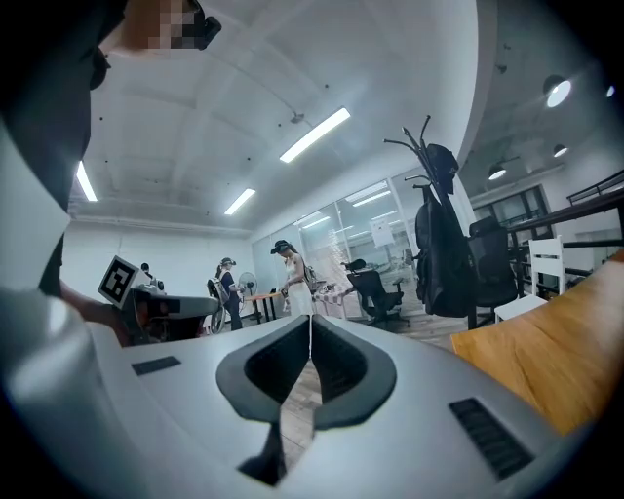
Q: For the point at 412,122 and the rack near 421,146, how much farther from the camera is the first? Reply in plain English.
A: About 120cm further away.
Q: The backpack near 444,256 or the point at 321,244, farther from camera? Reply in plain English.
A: I'd go with the point at 321,244.
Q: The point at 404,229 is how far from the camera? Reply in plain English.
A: 213cm from the camera.
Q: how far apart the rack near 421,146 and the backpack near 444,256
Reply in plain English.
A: It comes to 57cm.
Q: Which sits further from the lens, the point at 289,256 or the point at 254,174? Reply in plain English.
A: The point at 254,174.
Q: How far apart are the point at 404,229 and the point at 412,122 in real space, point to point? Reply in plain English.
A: That's roughly 188cm.
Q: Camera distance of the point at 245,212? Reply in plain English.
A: Depth: 451cm.
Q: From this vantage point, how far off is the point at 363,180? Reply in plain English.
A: That's 250cm.
